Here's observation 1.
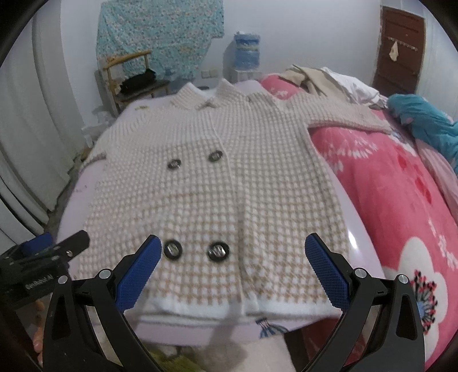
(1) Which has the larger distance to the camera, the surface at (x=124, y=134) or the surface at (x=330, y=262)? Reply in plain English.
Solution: Between the surface at (x=124, y=134) and the surface at (x=330, y=262), the more distant from the lens is the surface at (x=124, y=134).
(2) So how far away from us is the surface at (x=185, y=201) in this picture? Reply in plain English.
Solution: The range from the camera to the surface at (x=185, y=201) is 8.8 inches.
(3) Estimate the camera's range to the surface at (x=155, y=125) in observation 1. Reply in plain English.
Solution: The z-distance from the camera to the surface at (x=155, y=125) in observation 1 is 14.3 inches.
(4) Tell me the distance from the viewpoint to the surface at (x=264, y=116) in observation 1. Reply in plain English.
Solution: The z-distance from the camera to the surface at (x=264, y=116) in observation 1 is 14.3 inches.
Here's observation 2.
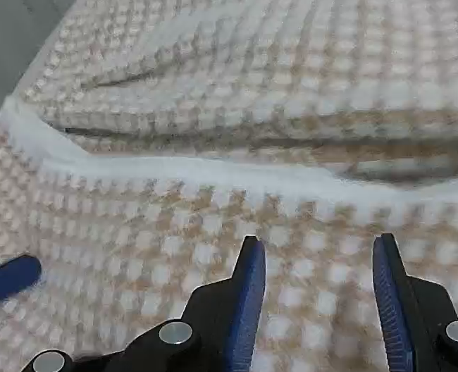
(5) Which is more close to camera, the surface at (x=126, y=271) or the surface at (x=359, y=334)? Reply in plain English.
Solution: Of the surface at (x=126, y=271) and the surface at (x=359, y=334), the lower depth value goes to the surface at (x=359, y=334).
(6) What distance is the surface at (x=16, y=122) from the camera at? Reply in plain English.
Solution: The surface at (x=16, y=122) lies at roughly 10.8 inches from the camera.
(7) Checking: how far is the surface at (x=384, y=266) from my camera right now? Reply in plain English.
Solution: In camera coordinates, the surface at (x=384, y=266) has a depth of 3.9 inches.
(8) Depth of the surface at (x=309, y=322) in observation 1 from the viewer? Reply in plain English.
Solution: From where the picture was taken, the surface at (x=309, y=322) in observation 1 is about 5.3 inches away.
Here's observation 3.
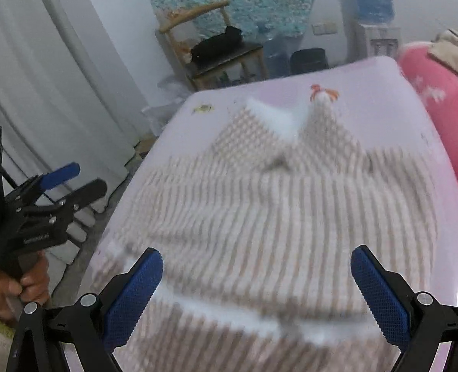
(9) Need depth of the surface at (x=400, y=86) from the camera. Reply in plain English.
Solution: The surface at (x=400, y=86) has a depth from the camera of 12.5 inches.
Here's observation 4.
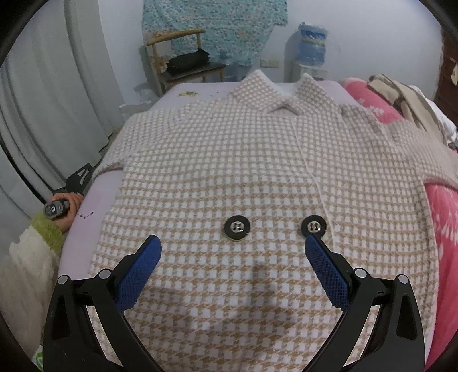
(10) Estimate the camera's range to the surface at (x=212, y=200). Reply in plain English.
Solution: The surface at (x=212, y=200) appears at a camera distance of 6.9 inches.
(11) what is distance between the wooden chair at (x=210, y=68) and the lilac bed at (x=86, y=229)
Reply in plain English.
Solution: The vector from the wooden chair at (x=210, y=68) to the lilac bed at (x=86, y=229) has a length of 39.0 inches.
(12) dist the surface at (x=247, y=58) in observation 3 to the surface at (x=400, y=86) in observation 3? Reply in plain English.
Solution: distance from the surface at (x=247, y=58) in observation 3 to the surface at (x=400, y=86) in observation 3 is roughly 34.1 inches
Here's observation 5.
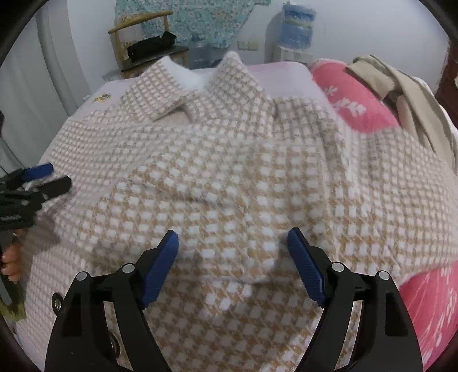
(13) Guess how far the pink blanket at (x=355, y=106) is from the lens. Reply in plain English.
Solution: The depth of the pink blanket at (x=355, y=106) is 7.6 inches.
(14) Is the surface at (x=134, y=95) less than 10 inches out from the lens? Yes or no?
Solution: yes
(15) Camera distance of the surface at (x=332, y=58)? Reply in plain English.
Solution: Measured from the camera, the surface at (x=332, y=58) is 34.6 inches away.
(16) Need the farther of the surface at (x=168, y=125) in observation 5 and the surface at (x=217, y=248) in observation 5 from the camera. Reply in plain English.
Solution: Of the two, the surface at (x=168, y=125) in observation 5 and the surface at (x=217, y=248) in observation 5, the farther is the surface at (x=168, y=125) in observation 5.
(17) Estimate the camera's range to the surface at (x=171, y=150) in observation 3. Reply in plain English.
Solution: Looking through the camera, the surface at (x=171, y=150) in observation 3 is about 19.1 inches away.
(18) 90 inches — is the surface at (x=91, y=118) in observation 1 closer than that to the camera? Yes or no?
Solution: yes
